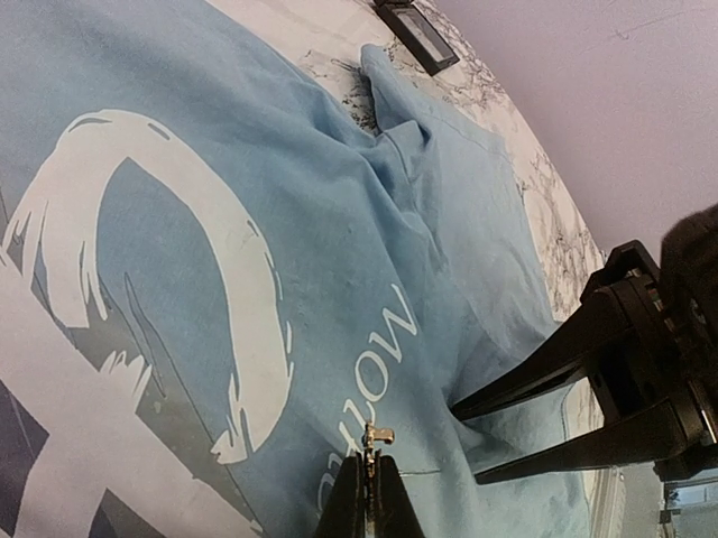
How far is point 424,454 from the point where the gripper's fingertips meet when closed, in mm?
43

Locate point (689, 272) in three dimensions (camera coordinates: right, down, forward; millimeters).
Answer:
(78, -1, 68)

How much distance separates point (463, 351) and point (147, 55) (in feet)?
0.578

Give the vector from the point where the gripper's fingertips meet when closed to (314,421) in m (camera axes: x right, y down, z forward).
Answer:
(-0.016, -0.009, 0.014)

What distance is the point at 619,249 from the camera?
13.7 cm

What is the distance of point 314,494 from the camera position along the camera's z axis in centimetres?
9.9

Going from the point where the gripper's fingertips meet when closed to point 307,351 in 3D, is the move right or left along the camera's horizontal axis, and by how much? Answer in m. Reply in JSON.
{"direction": "left", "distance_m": 0.019}

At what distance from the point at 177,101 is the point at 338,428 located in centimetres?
12.0

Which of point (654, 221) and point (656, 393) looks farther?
point (654, 221)

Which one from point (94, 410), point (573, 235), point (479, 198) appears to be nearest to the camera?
point (94, 410)

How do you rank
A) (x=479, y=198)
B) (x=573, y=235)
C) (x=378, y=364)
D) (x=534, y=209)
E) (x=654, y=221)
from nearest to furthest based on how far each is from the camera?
(x=378, y=364)
(x=479, y=198)
(x=534, y=209)
(x=573, y=235)
(x=654, y=221)

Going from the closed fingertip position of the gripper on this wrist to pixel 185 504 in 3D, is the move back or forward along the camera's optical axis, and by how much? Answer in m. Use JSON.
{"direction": "back", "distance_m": 0.018}

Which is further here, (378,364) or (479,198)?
(479,198)

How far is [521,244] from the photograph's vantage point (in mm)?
248

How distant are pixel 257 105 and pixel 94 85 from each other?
0.204 ft

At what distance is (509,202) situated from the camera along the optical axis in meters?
0.264

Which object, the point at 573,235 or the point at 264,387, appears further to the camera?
the point at 573,235

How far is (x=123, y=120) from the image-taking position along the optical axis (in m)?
0.093

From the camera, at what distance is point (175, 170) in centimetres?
10.2

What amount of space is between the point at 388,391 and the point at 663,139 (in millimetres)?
509

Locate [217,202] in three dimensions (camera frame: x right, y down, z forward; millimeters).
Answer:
(-46, -23, 109)

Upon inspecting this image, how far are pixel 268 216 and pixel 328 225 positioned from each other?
0.89 inches

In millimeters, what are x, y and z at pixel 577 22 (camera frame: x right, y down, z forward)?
(264, -316, 348)

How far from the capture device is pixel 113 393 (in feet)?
0.240

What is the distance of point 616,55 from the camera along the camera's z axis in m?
0.347

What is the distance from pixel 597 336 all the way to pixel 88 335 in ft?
0.533

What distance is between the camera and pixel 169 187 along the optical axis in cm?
9.9
